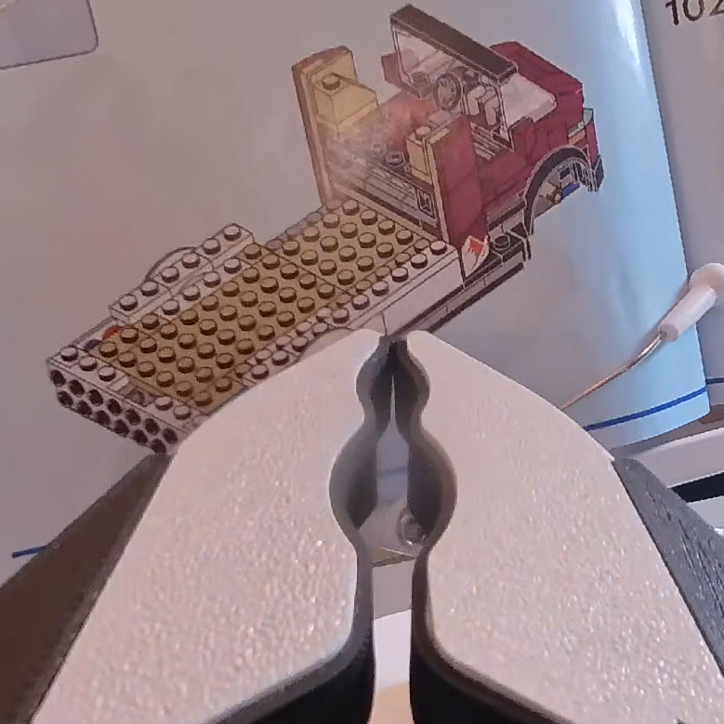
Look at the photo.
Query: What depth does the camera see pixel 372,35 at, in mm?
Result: about 157 mm
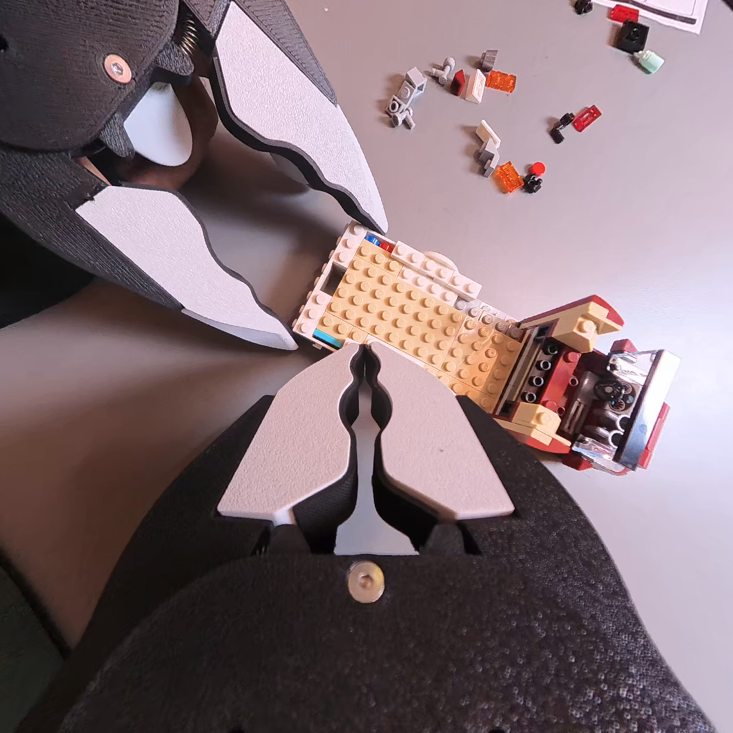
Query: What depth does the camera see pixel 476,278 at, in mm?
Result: about 179 mm
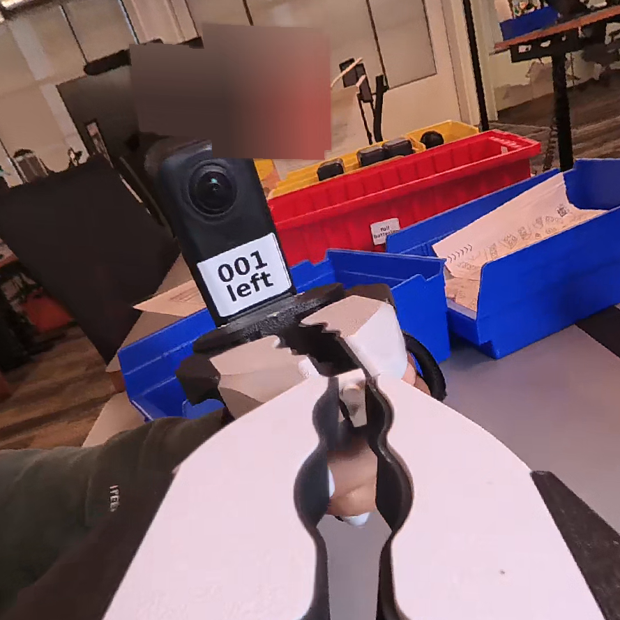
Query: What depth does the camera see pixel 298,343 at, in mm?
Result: about 233 mm
